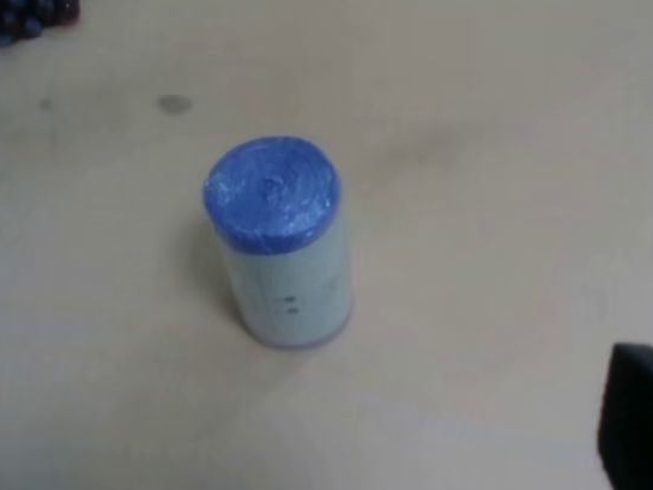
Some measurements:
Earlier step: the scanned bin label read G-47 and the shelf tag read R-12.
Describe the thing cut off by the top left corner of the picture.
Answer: a cluster of dark, round, berry-like shapes
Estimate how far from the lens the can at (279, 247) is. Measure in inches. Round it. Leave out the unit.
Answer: 13
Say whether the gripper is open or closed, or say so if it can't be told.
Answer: can't tell from this view
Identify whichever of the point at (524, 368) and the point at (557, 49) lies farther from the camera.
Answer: point at (557, 49)
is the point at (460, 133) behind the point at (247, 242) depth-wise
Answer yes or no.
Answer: Yes.
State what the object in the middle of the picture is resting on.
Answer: a pale, flat surface
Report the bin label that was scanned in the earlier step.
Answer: G-47
